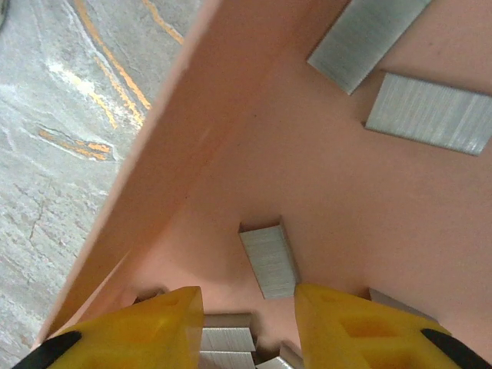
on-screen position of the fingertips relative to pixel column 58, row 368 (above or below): Above
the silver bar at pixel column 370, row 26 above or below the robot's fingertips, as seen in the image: Above
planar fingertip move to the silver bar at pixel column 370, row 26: Right: 0.02 meters and up: 0.08 meters
